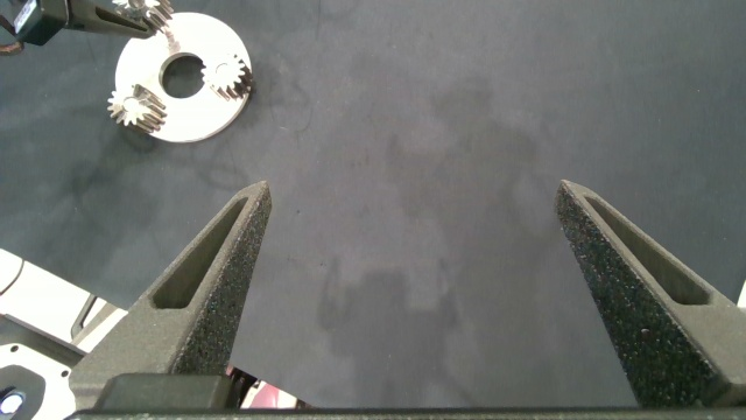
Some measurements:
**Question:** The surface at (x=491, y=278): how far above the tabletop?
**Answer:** 0.000 meters.

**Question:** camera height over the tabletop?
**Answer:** 0.371 meters.

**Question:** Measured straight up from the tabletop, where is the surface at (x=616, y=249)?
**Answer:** 0.278 meters.

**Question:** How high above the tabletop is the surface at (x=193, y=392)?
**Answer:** 0.307 meters.

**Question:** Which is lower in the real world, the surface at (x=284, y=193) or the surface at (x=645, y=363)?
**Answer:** The surface at (x=284, y=193).

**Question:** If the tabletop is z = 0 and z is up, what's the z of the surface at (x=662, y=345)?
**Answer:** 0.291 meters.

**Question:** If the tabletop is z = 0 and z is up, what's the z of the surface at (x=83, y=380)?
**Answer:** 0.304 meters.

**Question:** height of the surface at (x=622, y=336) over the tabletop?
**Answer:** 0.276 meters.

